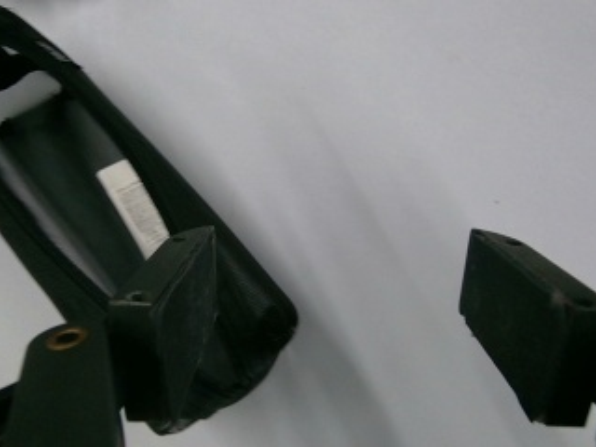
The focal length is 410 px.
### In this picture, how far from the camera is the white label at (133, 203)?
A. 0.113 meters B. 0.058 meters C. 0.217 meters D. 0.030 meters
C. 0.217 meters

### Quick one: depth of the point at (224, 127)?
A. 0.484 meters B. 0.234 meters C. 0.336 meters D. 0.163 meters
B. 0.234 meters

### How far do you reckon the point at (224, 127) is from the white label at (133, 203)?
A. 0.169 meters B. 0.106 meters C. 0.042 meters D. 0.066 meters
D. 0.066 meters

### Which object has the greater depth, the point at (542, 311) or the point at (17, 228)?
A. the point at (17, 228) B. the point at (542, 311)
A. the point at (17, 228)

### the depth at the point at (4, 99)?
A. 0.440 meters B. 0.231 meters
B. 0.231 meters

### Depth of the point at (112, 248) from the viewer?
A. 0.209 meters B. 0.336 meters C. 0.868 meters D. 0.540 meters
A. 0.209 meters

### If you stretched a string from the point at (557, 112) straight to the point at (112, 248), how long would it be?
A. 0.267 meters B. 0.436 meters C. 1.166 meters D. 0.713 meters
A. 0.267 meters

